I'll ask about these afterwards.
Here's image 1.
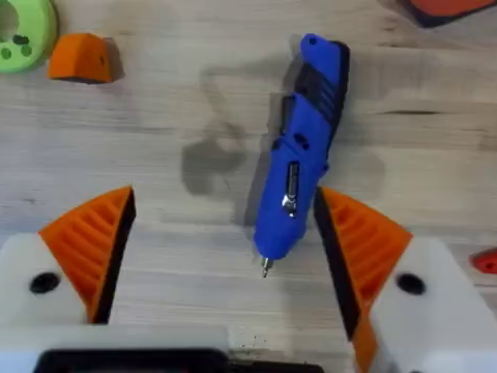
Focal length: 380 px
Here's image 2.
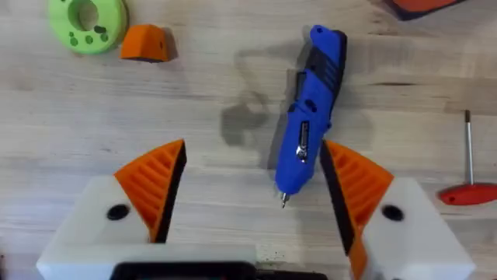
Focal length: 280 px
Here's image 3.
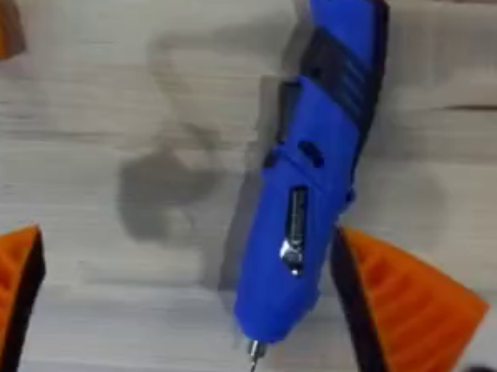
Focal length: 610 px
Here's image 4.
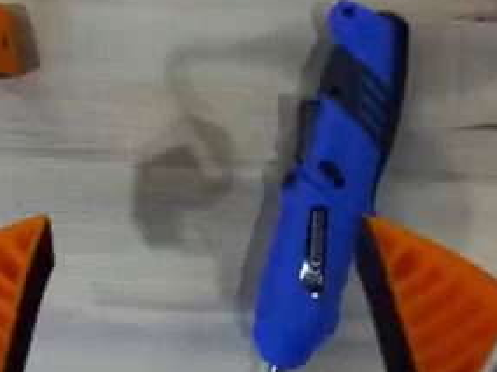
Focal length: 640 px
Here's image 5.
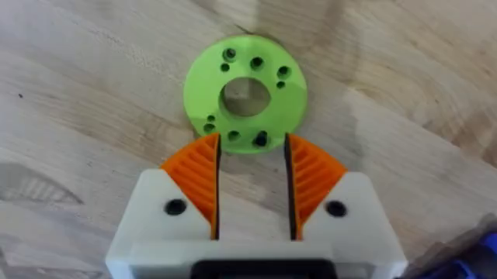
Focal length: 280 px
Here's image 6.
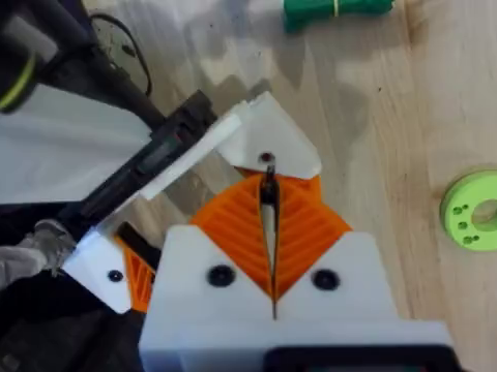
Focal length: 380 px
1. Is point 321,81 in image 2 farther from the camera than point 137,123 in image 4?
No
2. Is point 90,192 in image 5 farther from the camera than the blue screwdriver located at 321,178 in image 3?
No
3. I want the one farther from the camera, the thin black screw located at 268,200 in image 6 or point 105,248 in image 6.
Point 105,248 in image 6
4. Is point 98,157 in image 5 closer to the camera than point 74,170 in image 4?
Yes
